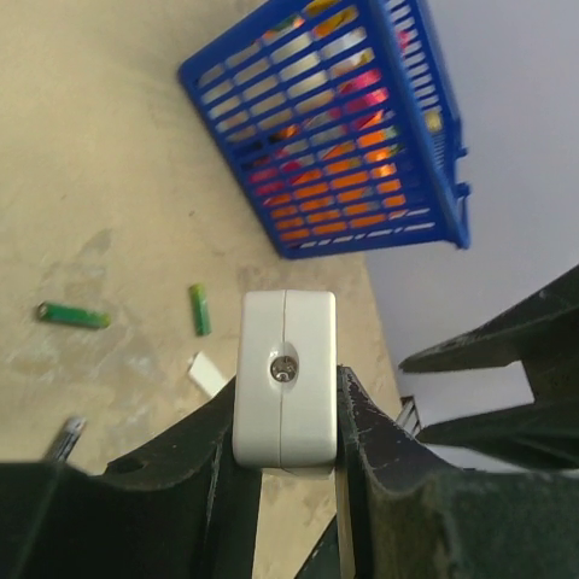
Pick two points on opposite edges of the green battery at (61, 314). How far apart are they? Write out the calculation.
Actual span ≈ 4.3 cm
Edge pixels: (36, 309), (108, 324)
Apparent span = sqrt((108 - 36)^2 + (324 - 309)^2) = 74 px
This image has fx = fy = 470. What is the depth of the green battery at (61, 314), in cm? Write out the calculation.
Depth = focal length * actual span / apparent span = 470 * 4.3 / 74 = 27.3 cm
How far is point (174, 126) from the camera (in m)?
0.42
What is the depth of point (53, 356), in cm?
27.4
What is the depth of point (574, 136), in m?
0.70
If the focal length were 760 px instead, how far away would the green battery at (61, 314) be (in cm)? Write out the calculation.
Depth = focal length * actual span / apparent span = 760 * 4.3 / 74 = 44.2 cm
